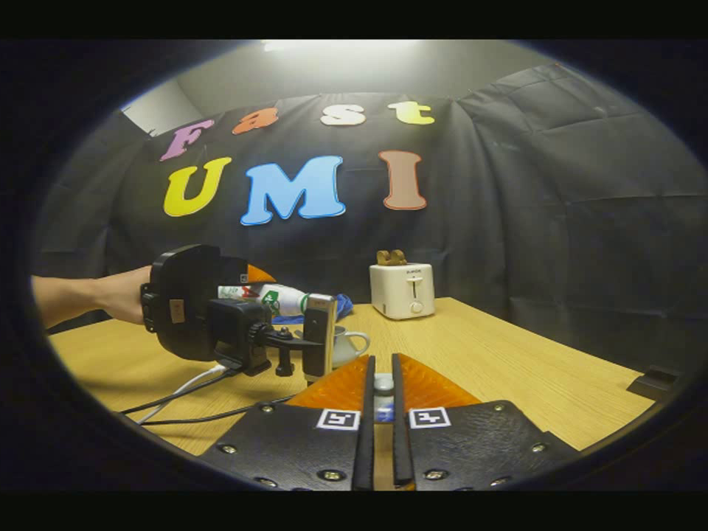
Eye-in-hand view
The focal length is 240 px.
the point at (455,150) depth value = 77.5 centimeters.
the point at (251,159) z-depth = 81.8 centimeters.
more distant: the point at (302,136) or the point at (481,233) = The point at (302,136).
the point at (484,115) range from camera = 67.5 centimeters.
